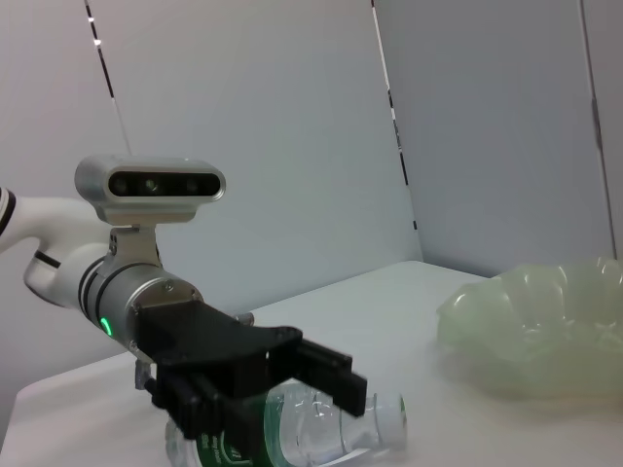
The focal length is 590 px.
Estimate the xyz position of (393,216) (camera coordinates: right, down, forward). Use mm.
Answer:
(123, -30, 958)

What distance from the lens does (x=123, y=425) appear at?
0.583m

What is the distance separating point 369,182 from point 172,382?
27.48 inches

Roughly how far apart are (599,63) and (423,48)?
12.01 inches

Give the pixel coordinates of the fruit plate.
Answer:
(545,331)

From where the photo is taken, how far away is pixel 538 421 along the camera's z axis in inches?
17.13

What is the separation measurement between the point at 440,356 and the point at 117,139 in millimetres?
518

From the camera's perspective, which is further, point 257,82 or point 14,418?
point 257,82

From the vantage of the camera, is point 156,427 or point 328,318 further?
point 328,318

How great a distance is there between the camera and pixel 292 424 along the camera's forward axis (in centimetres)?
42.3

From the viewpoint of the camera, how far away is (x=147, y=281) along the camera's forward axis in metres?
0.365

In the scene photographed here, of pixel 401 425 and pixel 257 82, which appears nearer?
pixel 401 425

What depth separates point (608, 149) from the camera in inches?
22.20

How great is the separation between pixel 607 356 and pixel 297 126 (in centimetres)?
59.0

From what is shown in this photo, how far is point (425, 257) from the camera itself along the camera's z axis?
971 mm

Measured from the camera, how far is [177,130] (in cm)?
83.3

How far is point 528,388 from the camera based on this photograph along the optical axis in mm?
459

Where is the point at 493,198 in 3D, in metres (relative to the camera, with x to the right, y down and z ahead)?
(0.223, -0.046, 0.754)
